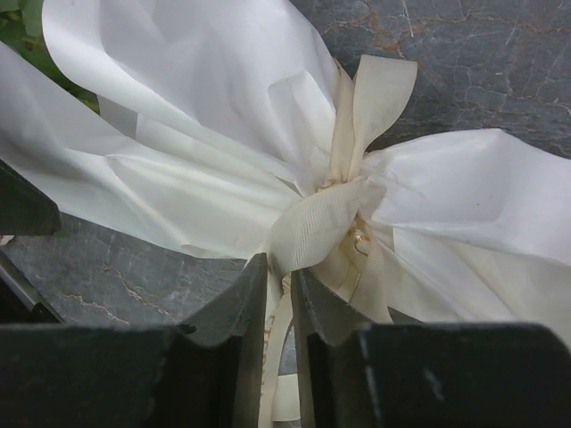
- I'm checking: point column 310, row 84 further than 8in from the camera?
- No.
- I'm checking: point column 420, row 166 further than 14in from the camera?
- No.
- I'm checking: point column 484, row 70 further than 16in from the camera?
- No.
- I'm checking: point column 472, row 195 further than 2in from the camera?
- Yes.
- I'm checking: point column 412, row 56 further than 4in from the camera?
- Yes.
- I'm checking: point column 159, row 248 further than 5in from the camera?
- Yes.
